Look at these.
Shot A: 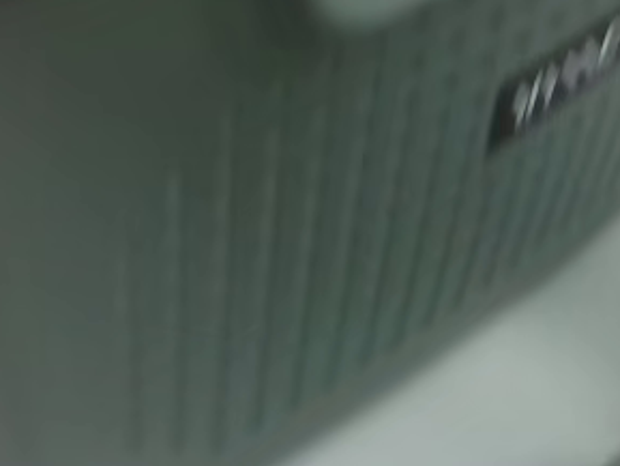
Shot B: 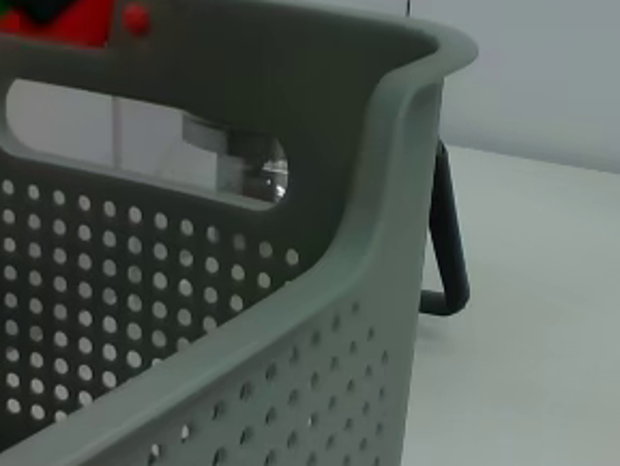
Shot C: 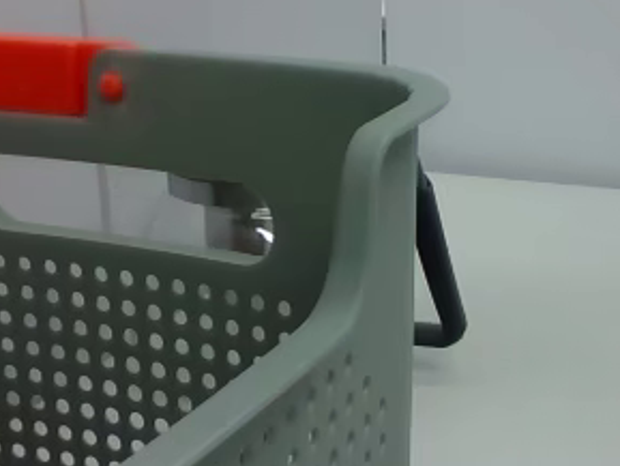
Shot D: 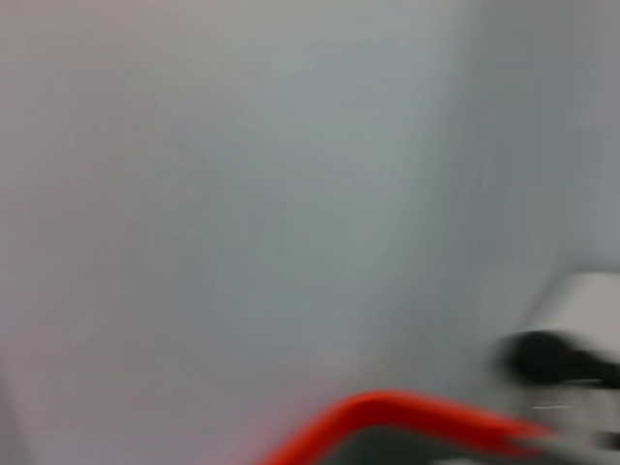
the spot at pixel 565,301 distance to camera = 741 millimeters
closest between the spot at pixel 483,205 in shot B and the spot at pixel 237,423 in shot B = the spot at pixel 237,423 in shot B
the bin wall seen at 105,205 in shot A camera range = 203 millimeters
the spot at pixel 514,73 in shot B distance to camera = 941 millimeters
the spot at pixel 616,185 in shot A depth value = 357 millimeters
